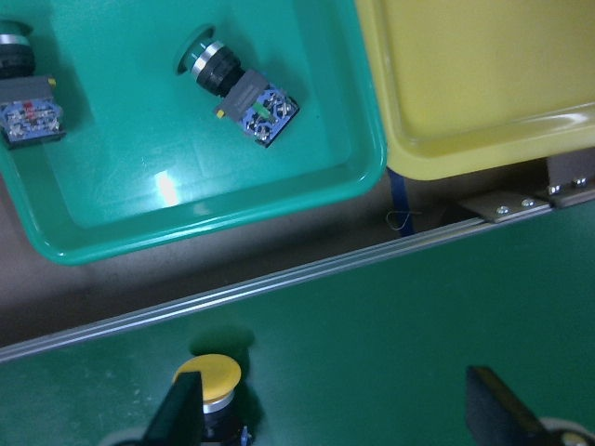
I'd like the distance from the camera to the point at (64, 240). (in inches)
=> about 11.9 in
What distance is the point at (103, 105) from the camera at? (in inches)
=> about 11.6 in
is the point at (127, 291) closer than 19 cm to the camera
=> no
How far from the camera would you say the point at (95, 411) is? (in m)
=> about 0.276 m
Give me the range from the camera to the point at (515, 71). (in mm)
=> about 287 mm
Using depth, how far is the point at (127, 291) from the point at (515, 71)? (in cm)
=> about 32.0 cm
